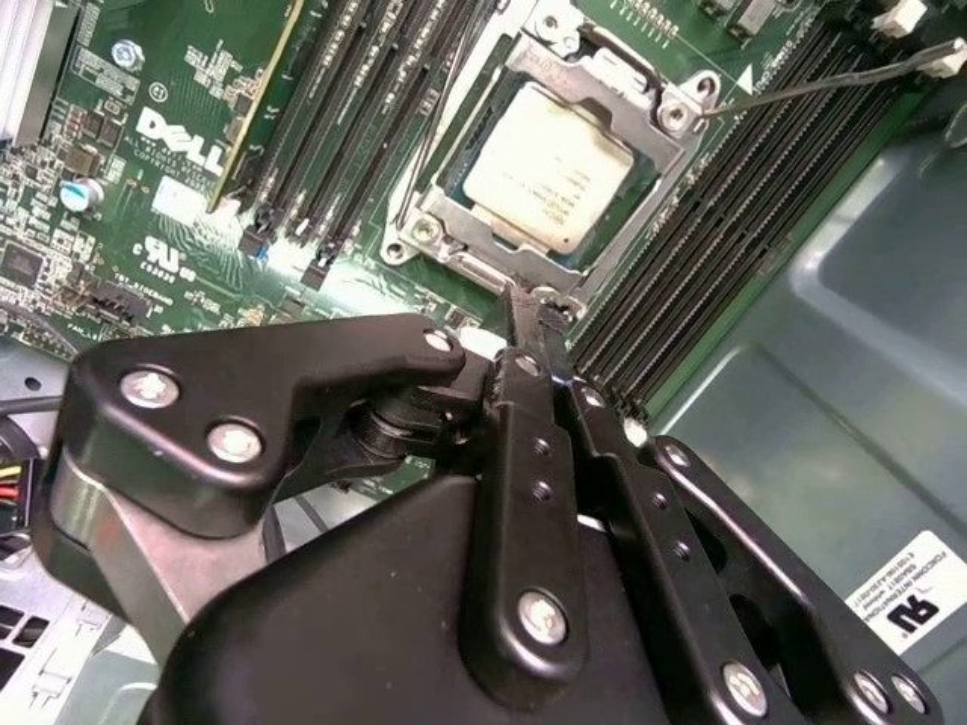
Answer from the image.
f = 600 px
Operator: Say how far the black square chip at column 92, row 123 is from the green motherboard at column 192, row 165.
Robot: approx. 1.1 inches
